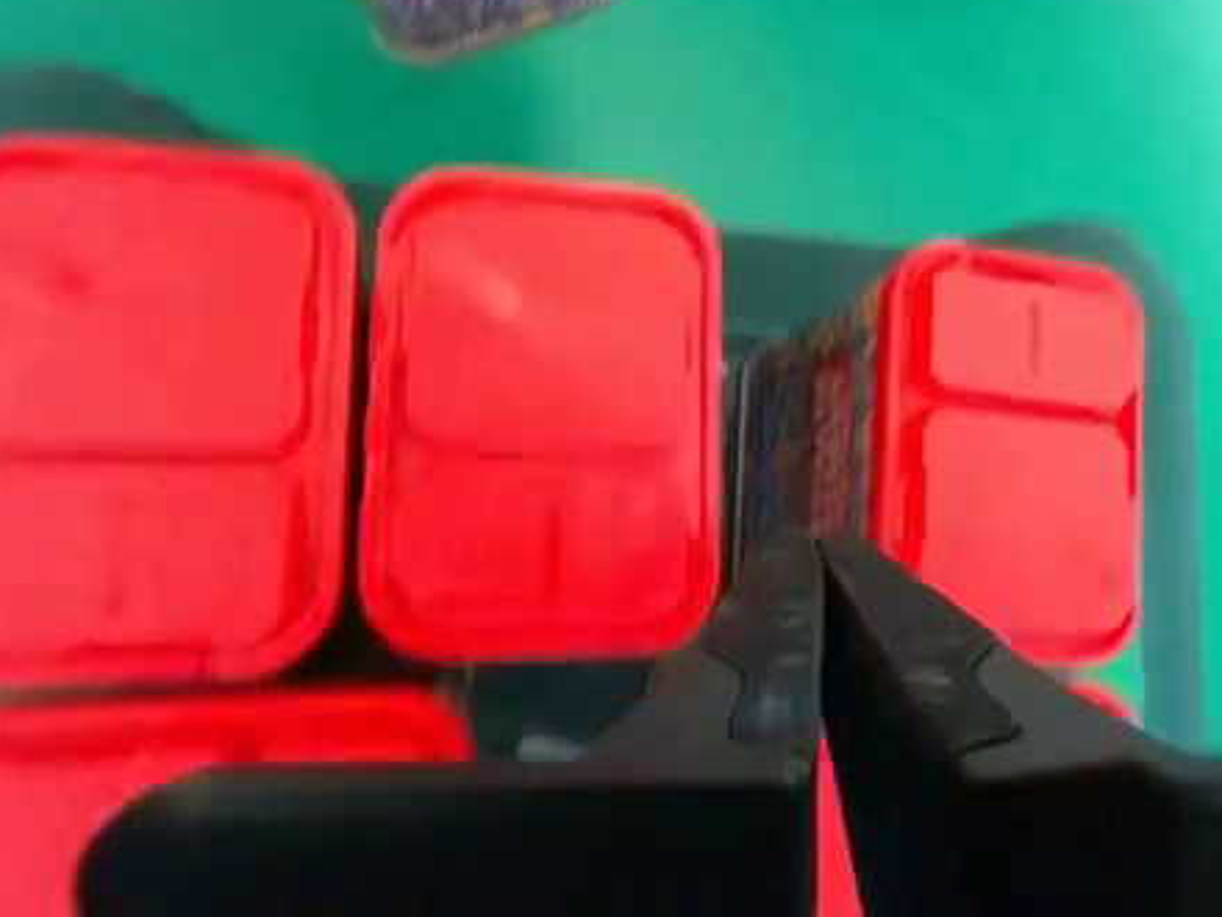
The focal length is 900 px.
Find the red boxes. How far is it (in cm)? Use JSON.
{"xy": [537, 401], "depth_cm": 11.5}
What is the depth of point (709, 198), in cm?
22.2
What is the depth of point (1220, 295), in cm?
26.7
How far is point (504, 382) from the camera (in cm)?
11.4
